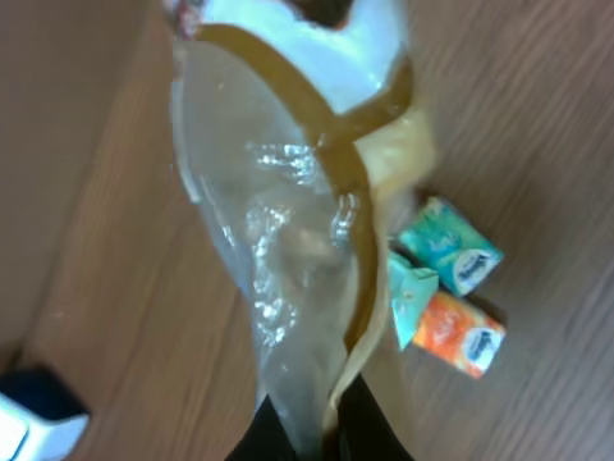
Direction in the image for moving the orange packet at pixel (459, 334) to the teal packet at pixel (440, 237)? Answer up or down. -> up
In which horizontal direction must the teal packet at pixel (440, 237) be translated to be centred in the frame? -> left
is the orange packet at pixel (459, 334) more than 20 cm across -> No
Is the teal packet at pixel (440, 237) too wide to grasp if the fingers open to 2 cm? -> Yes
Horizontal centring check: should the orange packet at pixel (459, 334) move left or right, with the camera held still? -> left
